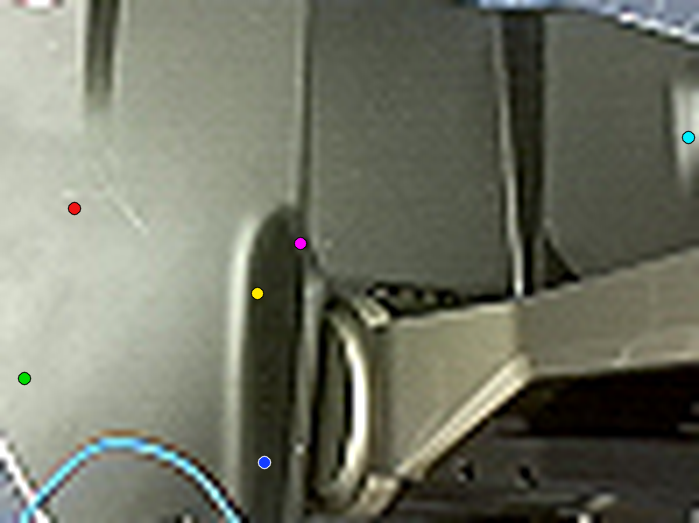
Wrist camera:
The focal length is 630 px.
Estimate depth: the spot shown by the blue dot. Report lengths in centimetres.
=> 35 cm
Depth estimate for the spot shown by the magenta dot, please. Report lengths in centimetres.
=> 37 cm
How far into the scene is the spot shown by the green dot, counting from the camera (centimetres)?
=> 32 cm
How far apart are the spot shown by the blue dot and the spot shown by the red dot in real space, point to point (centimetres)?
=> 18 cm
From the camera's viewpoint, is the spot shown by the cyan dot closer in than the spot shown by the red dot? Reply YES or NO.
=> NO
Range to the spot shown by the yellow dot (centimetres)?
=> 37 cm
